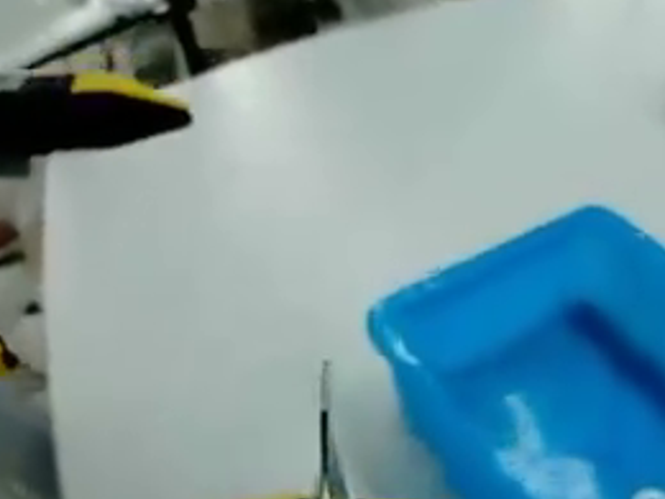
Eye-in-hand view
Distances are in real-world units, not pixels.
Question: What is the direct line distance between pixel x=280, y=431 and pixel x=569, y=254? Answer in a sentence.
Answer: I'd say 0.151 m.

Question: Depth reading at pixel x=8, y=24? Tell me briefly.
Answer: Roughly 3.208 m.

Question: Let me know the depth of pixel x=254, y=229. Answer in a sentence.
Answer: The depth is 0.364 m.

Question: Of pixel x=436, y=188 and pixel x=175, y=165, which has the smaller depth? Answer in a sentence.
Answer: Pixel x=436, y=188 is closest.

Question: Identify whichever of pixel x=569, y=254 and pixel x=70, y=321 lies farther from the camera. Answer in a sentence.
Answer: That's pixel x=70, y=321.

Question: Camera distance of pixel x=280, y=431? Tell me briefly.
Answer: Maybe 0.229 m.

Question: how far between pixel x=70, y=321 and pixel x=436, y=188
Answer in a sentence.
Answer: My estimate is 0.259 m.

